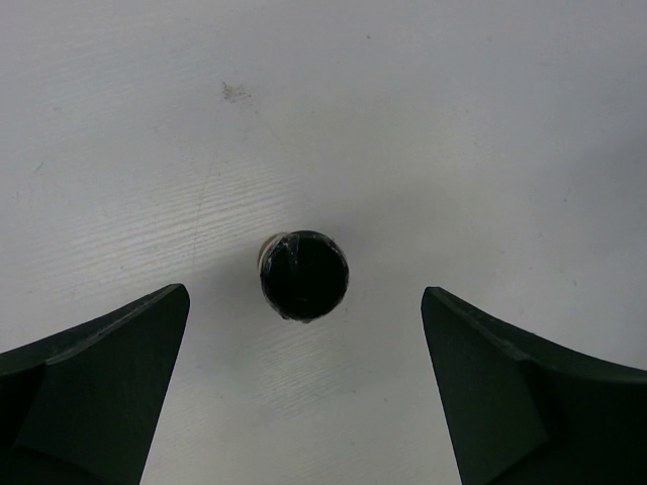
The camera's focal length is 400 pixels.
how far is the point at (507, 165) from the point at (213, 345) in real life A straight line from the point at (213, 345) to the point at (507, 165) would be 25.9 cm long.
Need depth of the point at (41, 307) from the camera. Along the camera's viewing axis, the point at (41, 307) is 25.1 cm out.
What's the distance to the point at (213, 345) from the camera position? From the lens, the point at (213, 345) is about 27.0 cm away.
Please report the distance between the lens and the point at (254, 125). The point at (254, 125) sits 27.3 cm from the camera.
Estimate the distance from the camera to the point at (529, 192). From the viewpoint of this photo, the point at (529, 192) is 31.2 cm away.
I want to know how far the point at (507, 165) is from the camera. From the lens, the point at (507, 165) is about 30.8 cm away.
please estimate depth for the point at (300, 142) The scene depth at the point at (300, 142) is 27.9 cm.
